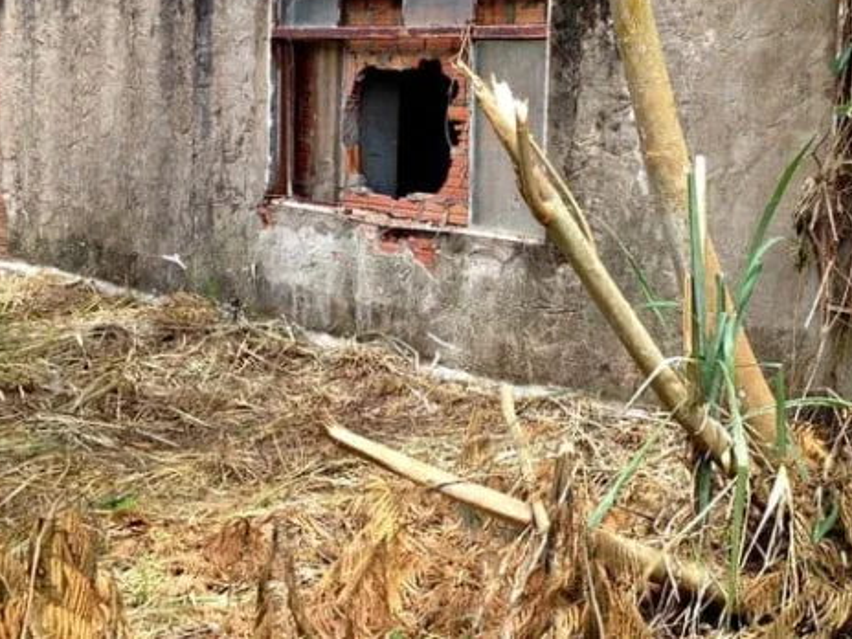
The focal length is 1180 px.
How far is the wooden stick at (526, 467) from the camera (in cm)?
297.7
